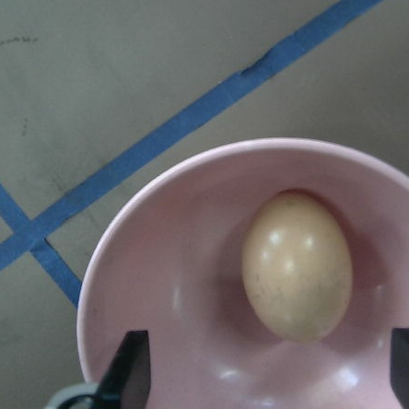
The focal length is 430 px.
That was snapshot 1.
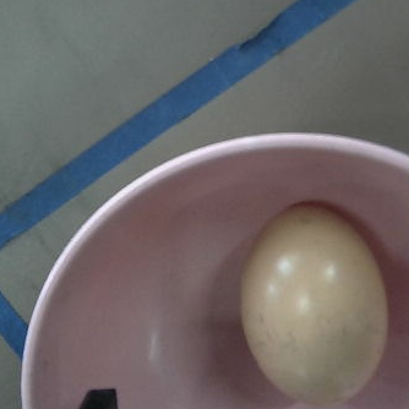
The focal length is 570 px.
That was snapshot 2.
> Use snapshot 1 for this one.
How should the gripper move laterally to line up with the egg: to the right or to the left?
Right
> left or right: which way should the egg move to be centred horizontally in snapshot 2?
Left
